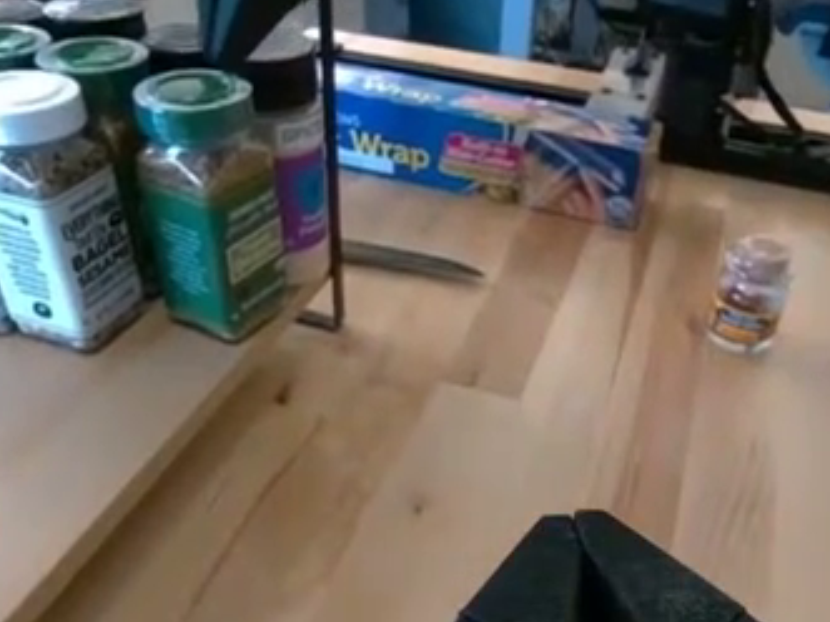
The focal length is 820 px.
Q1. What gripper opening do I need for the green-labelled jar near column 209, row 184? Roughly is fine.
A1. Roughly 5 centimetres.

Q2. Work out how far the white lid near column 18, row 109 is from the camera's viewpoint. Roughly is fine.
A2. Roughly 29 centimetres.

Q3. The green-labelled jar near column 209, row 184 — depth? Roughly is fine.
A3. Roughly 32 centimetres.

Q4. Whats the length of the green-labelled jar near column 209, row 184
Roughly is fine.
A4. Roughly 11 centimetres.

